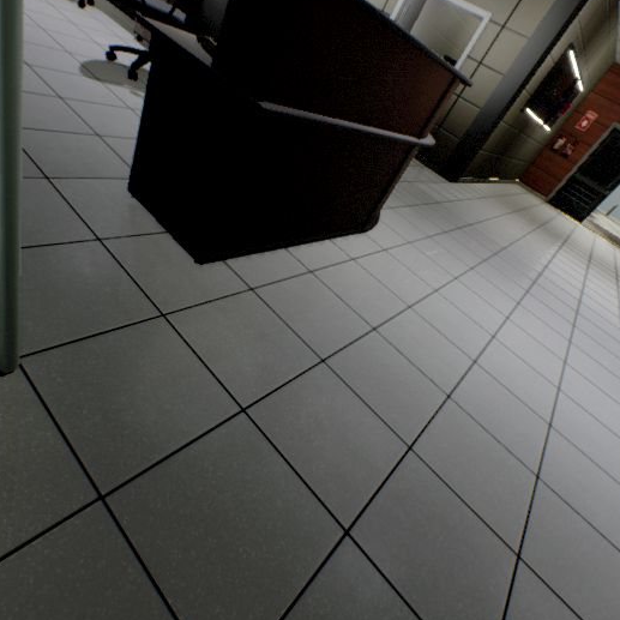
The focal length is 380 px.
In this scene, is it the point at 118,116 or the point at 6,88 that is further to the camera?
the point at 118,116

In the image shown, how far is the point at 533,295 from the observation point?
12.8 ft

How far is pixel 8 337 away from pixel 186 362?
0.54m

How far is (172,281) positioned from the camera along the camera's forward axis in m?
1.66

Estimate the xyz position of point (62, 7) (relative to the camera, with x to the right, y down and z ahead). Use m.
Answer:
(-2.76, -3.37, 4.15)

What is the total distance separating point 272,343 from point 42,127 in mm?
1854

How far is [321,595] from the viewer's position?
1020mm

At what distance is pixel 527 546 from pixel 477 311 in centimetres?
178

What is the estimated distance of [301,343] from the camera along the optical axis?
1743mm

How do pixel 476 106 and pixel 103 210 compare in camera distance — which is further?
pixel 476 106

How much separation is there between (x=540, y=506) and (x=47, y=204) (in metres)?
2.50

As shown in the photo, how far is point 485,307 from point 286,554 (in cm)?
258

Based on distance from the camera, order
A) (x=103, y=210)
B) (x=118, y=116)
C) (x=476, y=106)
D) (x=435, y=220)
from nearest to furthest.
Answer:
(x=103, y=210) < (x=118, y=116) < (x=435, y=220) < (x=476, y=106)

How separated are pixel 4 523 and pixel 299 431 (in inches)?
33.3

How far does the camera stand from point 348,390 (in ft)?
5.43

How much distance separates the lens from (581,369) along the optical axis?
3.00 m

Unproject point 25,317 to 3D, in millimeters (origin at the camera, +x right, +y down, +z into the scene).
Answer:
(-926, 23, 1210)

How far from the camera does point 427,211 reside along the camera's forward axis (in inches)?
178

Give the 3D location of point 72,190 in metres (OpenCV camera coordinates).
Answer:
(-1.16, -0.58, 1.81)

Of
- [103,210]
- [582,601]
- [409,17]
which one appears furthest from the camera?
[409,17]

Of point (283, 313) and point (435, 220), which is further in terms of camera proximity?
point (435, 220)

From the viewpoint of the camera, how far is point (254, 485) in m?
1.16

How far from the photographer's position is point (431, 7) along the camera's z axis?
329 inches
